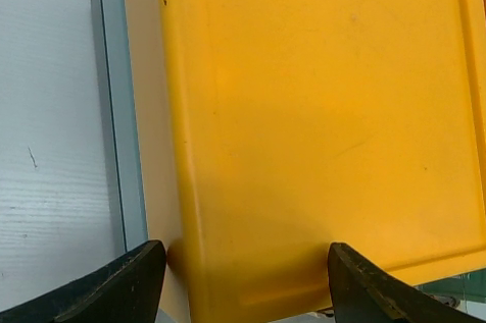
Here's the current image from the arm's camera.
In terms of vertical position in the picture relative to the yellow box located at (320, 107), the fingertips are further down.
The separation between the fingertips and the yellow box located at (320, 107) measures 60 mm.
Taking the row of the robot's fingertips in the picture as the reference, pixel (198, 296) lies below it.
